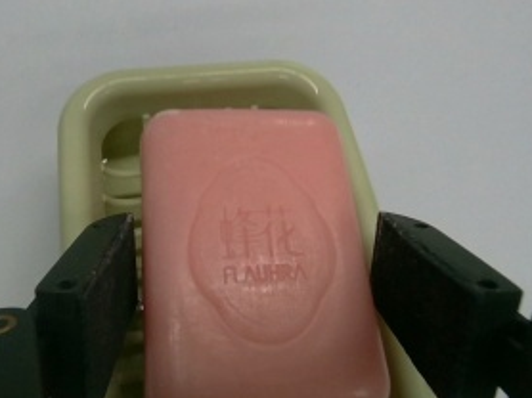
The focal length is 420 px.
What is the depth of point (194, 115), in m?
0.094
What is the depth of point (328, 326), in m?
0.081
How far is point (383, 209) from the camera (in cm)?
15.0
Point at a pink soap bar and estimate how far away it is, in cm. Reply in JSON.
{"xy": [265, 358], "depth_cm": 7.8}
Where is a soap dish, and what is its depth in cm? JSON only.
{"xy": [113, 104], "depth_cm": 12.1}
